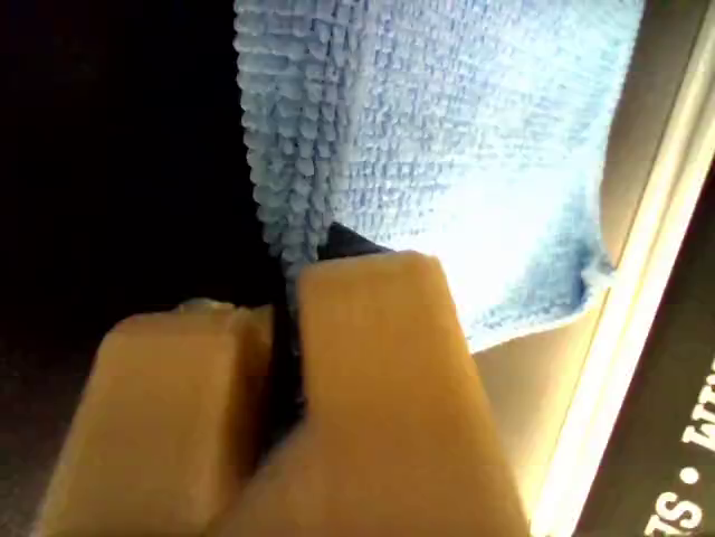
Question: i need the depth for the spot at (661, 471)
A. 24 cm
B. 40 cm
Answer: B. 40 cm

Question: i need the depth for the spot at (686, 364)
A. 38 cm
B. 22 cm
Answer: A. 38 cm

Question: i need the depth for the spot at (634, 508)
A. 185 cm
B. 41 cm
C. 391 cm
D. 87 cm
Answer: B. 41 cm

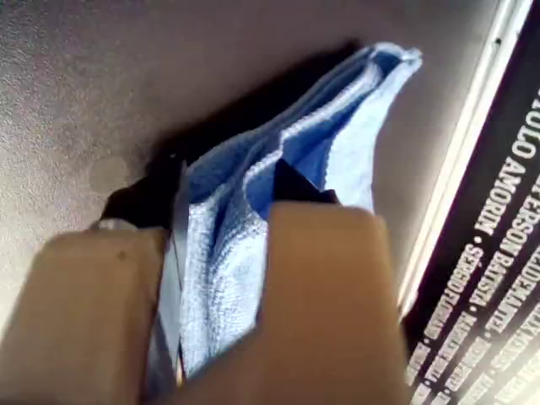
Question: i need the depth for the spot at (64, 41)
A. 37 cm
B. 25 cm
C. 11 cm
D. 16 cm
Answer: D. 16 cm

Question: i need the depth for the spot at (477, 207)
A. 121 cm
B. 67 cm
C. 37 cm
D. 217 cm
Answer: B. 67 cm

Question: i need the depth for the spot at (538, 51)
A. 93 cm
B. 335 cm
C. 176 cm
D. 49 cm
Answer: D. 49 cm

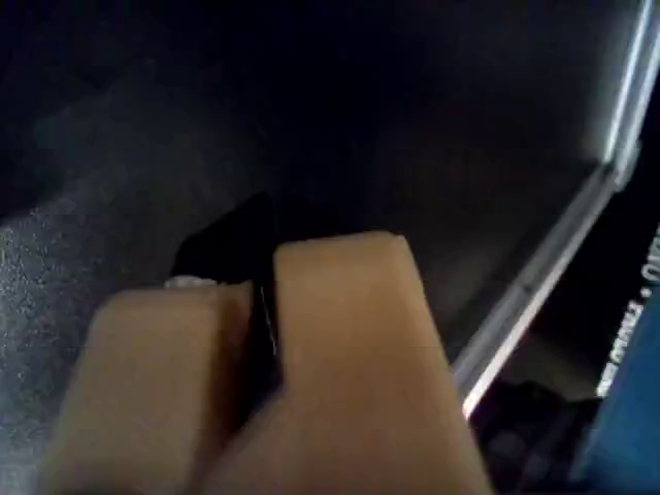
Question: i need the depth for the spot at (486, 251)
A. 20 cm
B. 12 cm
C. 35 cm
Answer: C. 35 cm

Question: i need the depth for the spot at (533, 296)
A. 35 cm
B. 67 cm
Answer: A. 35 cm

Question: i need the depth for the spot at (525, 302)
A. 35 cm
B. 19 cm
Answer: A. 35 cm

